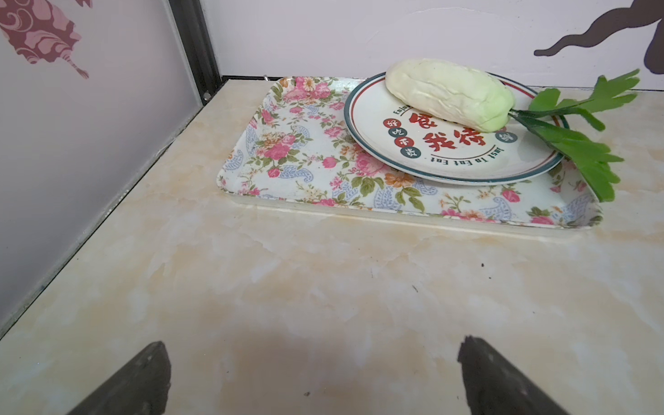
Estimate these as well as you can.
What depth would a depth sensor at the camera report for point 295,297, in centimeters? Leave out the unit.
19.9
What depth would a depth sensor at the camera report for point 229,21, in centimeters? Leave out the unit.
41.6
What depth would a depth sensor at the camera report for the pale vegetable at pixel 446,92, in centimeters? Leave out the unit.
29.1
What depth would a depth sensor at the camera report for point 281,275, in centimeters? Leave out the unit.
20.9
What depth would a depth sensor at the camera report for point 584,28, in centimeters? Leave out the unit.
36.8
